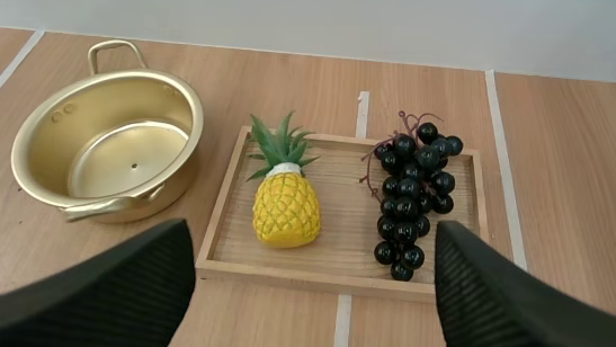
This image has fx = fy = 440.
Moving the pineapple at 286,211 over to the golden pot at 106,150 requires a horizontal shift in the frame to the left.
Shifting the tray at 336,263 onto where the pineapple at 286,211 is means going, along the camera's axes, 2 inches to the left, 2 inches up and 1 inch back.
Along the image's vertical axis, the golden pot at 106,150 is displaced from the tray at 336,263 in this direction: up.
